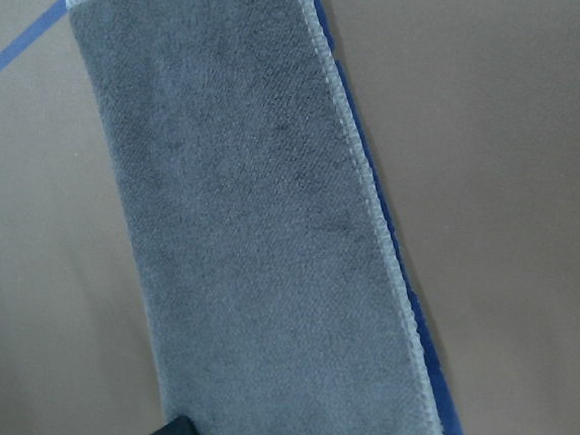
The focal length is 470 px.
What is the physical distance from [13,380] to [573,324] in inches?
13.88

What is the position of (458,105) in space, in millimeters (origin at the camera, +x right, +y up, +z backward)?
(61, 41, -169)

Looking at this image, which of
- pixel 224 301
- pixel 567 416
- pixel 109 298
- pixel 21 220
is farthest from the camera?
pixel 21 220

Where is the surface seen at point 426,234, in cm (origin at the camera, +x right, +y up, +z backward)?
(5.3, -0.6, -17.9)

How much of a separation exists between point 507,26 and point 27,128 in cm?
27.7

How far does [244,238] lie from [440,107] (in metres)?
0.102

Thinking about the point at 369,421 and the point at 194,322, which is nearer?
the point at 369,421

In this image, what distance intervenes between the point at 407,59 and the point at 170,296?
0.525ft

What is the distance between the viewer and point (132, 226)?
0.813ft

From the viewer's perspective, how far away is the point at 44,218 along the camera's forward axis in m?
0.297

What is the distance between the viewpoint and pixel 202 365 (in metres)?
0.235

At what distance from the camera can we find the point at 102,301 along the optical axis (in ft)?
0.913

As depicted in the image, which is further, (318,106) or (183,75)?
(183,75)

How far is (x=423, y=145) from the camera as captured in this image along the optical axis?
0.177 meters

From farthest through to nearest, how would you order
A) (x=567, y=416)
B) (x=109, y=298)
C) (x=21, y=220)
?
(x=21, y=220), (x=109, y=298), (x=567, y=416)

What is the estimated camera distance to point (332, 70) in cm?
19.0

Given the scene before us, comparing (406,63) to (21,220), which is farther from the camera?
(21,220)

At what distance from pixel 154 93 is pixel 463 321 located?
178 mm

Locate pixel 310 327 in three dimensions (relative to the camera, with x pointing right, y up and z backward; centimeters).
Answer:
(0.9, -4.8, -20.4)

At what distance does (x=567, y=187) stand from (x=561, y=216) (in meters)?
0.010

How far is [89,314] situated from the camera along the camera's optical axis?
0.286 metres

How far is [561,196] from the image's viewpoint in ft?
0.515

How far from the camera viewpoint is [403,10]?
175 millimetres
